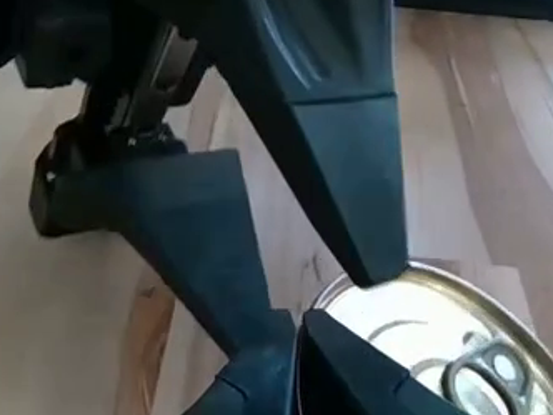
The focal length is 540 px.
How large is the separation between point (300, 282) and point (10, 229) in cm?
11.9

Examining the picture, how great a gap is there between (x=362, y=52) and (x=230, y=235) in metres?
0.076

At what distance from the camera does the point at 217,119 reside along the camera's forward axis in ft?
0.905

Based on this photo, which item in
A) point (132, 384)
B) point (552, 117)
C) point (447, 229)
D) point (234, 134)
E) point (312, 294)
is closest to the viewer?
point (132, 384)

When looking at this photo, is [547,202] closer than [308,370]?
No

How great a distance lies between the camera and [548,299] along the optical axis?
0.211 metres

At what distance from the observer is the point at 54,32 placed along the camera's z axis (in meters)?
0.136

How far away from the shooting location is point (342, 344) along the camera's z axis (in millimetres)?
86

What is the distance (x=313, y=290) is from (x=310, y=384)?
11.7 cm

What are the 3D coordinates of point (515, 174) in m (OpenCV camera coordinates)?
(0.113, -0.015, 0.263)

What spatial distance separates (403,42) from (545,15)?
109 mm

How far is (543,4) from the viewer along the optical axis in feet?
1.223

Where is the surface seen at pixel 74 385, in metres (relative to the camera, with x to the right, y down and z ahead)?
(-0.066, 0.058, 0.169)

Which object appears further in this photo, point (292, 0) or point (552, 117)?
point (552, 117)

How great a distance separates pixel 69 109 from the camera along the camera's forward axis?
0.274 meters

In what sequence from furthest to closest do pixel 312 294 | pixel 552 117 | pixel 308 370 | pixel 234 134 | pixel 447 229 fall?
pixel 552 117, pixel 234 134, pixel 447 229, pixel 312 294, pixel 308 370

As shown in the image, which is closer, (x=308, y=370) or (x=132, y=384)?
(x=308, y=370)

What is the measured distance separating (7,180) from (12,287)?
61 millimetres

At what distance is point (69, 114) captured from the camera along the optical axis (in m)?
0.272

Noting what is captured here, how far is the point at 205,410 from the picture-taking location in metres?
0.064

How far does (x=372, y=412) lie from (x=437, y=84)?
0.915 feet

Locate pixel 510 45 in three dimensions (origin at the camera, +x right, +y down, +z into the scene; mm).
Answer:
(146, -101, 353)

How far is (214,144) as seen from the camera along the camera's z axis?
26.2cm
